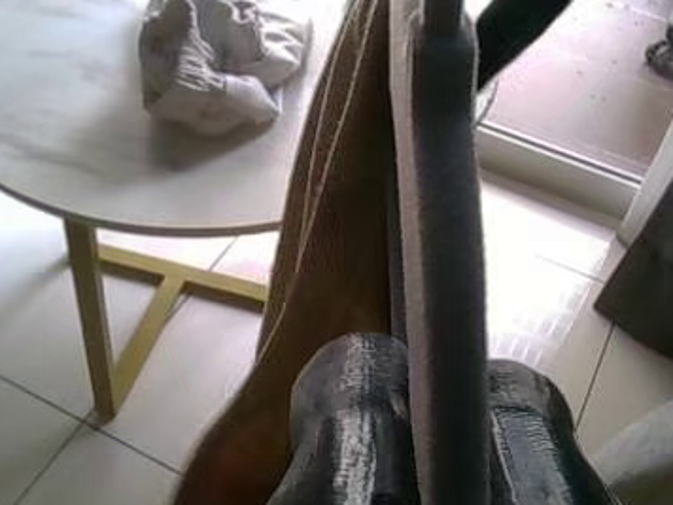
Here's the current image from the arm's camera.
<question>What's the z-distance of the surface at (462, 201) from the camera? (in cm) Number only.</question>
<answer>6.4</answer>
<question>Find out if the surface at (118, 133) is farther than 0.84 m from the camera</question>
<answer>No.</answer>
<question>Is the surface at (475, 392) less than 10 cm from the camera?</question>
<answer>Yes.</answer>
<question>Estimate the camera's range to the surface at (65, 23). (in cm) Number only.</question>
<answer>70.8</answer>
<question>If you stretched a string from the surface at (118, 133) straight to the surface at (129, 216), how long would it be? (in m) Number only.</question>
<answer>0.086</answer>
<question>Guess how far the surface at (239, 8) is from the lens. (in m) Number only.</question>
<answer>0.659</answer>
